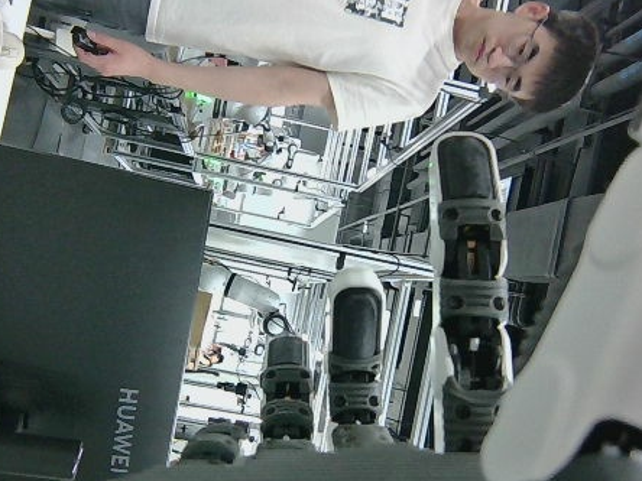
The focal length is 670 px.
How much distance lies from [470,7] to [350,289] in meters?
1.27

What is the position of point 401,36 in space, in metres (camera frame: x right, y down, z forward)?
(0.157, -0.399, 1.345)

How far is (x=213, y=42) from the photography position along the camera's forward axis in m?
1.34

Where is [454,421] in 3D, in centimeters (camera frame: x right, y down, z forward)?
(3.3, 4.5, 16.5)

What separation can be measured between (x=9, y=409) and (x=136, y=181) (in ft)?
0.91

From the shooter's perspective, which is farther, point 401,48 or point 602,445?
point 401,48

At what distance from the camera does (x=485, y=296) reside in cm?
17.2

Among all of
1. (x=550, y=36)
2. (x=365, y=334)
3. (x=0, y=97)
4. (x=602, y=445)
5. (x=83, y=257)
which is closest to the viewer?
(x=602, y=445)

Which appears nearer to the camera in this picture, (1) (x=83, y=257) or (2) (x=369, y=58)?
(1) (x=83, y=257)

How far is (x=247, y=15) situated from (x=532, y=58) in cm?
55.2

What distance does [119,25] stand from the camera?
4.406ft

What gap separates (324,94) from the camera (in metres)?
1.39

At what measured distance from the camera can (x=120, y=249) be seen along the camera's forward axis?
618mm

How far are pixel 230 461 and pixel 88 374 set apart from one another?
537 mm

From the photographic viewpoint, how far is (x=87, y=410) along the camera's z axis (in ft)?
2.19

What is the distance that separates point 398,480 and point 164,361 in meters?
0.59

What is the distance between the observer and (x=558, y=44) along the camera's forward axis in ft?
4.25

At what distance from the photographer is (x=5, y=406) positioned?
0.67 metres

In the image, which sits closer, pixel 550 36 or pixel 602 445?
pixel 602 445

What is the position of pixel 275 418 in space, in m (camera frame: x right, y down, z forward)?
(-0.014, 0.053, 0.198)

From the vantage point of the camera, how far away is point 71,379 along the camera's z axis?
0.66m

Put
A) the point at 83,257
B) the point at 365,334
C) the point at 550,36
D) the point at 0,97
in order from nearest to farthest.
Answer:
1. the point at 365,334
2. the point at 83,257
3. the point at 0,97
4. the point at 550,36

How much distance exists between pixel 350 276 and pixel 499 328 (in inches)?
2.19
